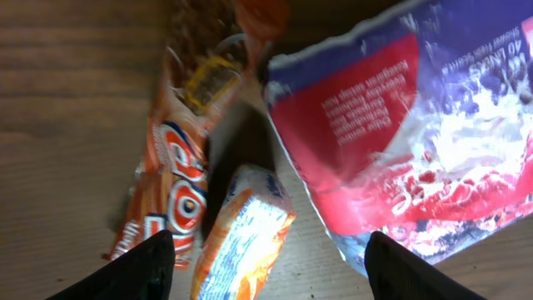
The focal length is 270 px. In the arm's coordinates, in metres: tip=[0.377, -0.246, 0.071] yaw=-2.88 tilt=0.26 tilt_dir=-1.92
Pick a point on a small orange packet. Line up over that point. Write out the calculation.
Small orange packet: pixel (225, 30)
Where the gripper would land: (257, 210)
Error right in the image ≈ -0.013 m
Error up in the image ≈ 0.080 m
Image right, in the arm's axes = (cos(yaw), sin(yaw)) = (cos(-2.88), sin(-2.88)) = (-0.966, -0.259)
Image up, in the arm's axes = (-sin(yaw), cos(yaw)) = (0.259, -0.966)
Move = error right × image right + error up × image up = -0.013 × (-0.966, -0.259) + 0.080 × (0.259, -0.966) = (0.033, -0.074) m
Goal = tip + move = (0.377, -0.246) + (0.033, -0.074) = (0.410, -0.320) m
Distance to move = √(0.033² + (-0.074)²) = 0.081 m
Lined up already (within 0.02 m)? 0.081 ≥ 0.02, so no
